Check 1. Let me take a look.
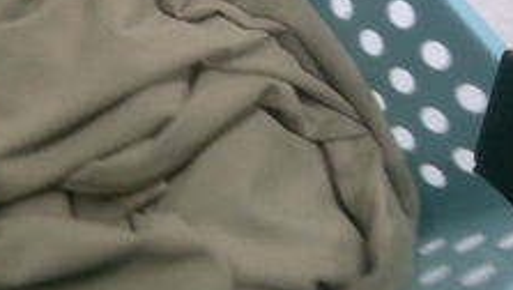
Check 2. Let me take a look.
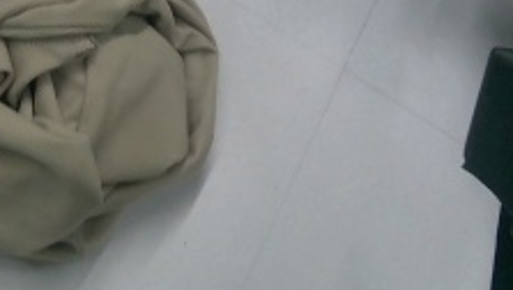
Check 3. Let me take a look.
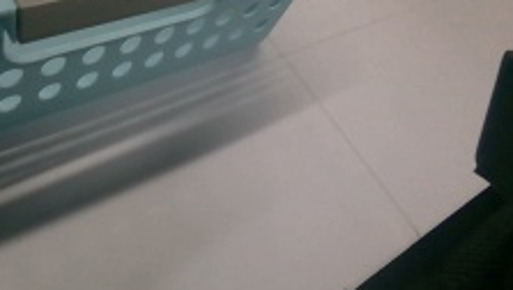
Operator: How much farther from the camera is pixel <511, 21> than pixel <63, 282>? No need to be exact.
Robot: 20 cm
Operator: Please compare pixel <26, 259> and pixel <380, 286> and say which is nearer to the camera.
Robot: pixel <26, 259>
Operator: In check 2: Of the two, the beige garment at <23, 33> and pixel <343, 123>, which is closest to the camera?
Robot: the beige garment at <23, 33>
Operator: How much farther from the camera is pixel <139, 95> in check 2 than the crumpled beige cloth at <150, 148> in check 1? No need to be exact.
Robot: 6 cm
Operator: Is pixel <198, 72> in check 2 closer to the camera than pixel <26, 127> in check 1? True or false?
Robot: false
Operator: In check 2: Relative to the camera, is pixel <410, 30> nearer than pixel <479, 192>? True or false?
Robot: false
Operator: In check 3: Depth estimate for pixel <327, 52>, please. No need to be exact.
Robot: 27 cm
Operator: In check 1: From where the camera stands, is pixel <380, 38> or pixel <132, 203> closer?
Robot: pixel <132, 203>
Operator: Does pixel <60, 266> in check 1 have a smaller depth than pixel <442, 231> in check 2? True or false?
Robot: true
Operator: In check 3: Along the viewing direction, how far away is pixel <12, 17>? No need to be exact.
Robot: 11 cm
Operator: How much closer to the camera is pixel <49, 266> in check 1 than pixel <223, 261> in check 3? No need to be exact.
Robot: 8 cm
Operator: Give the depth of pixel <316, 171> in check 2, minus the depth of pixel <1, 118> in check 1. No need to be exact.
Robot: 13 cm
